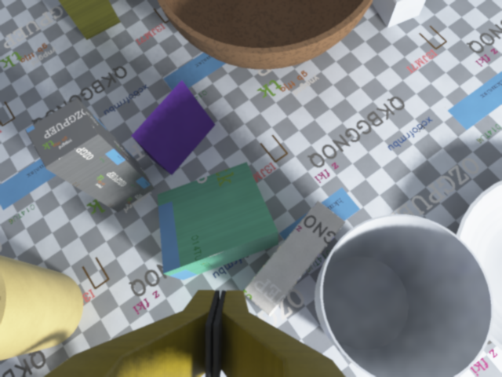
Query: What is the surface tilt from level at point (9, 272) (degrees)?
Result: ~88°.
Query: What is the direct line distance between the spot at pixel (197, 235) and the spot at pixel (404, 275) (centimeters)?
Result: ~17 centimeters.
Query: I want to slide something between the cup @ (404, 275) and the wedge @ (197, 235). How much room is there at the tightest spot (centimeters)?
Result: ~4 centimeters.
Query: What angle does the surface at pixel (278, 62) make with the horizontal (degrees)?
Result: ~75°.
